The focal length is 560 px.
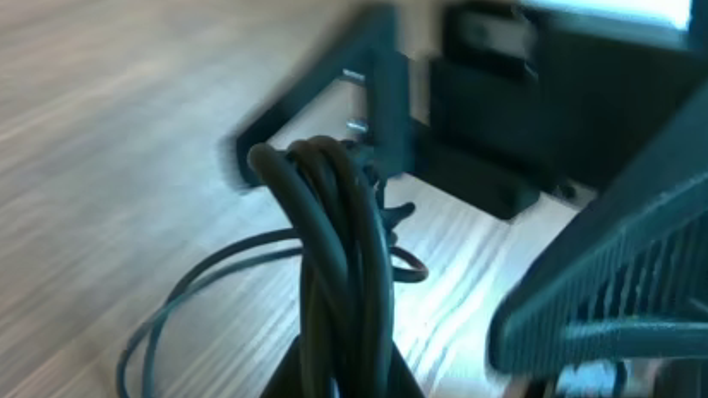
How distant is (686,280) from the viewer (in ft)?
0.395

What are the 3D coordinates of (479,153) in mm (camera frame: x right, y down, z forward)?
(43, -16, 190)

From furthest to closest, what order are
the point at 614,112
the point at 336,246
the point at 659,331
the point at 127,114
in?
the point at 127,114
the point at 614,112
the point at 659,331
the point at 336,246

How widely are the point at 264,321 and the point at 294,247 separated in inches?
1.89

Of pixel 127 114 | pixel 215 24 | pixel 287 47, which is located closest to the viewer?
pixel 127 114

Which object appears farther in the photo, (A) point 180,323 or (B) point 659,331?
(A) point 180,323

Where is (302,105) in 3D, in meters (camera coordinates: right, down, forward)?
(-0.016, -0.029, 0.169)

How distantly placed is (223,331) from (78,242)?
8.5 centimetres

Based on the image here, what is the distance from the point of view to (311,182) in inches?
3.37

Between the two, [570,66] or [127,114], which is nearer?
[570,66]

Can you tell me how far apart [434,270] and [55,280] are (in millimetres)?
256

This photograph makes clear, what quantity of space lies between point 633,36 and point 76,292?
0.240 meters

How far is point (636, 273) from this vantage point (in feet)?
0.363

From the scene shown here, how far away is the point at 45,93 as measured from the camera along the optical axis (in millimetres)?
262

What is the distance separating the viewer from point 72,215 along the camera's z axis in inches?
10.14

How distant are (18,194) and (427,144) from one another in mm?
182

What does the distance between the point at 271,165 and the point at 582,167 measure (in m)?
0.110

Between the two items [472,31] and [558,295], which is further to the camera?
[472,31]

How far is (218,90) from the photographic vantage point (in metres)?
0.330

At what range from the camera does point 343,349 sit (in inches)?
3.00

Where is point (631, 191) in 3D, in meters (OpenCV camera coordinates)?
(0.052, -0.002, 0.104)

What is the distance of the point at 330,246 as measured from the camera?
0.258 feet

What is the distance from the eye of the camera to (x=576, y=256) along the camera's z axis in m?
0.099
